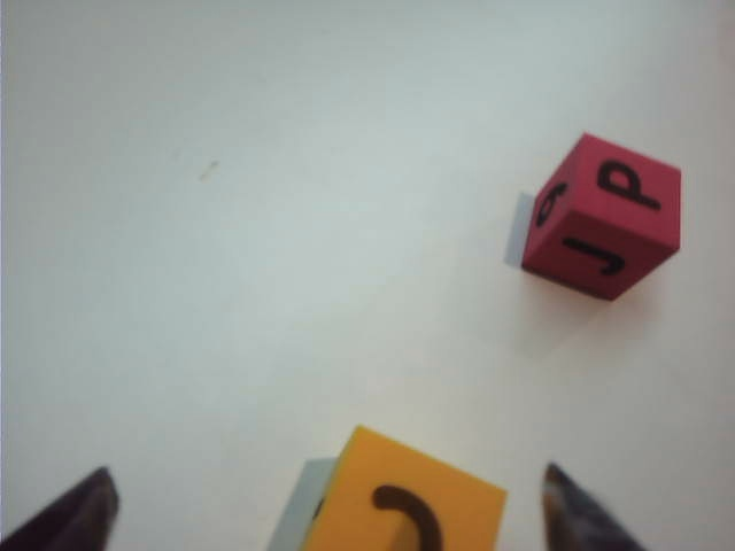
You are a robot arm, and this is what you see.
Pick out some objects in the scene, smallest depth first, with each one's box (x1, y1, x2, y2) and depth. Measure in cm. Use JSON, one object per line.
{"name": "orange cube", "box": [301, 427, 506, 551], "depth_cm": 15.0}
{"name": "red cube", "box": [523, 133, 681, 300], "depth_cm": 22.6}

